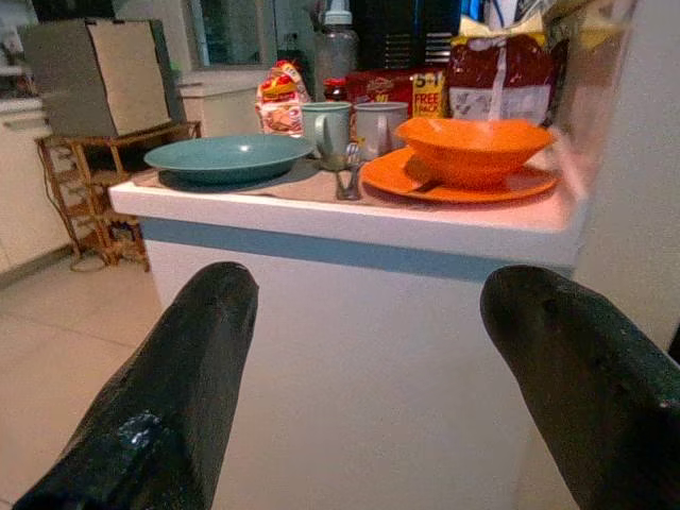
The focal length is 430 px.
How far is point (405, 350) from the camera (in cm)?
51.0
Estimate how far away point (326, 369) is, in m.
0.569
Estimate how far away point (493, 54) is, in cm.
64.1
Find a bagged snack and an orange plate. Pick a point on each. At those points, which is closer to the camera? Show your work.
Bagged snack: pixel (282, 92), depth ~ 80.3 cm
Orange plate: pixel (397, 172), depth ~ 55.0 cm
Depths: 55.0 < 80.3
Closer: orange plate
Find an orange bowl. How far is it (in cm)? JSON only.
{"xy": [452, 156], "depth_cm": 44.9}
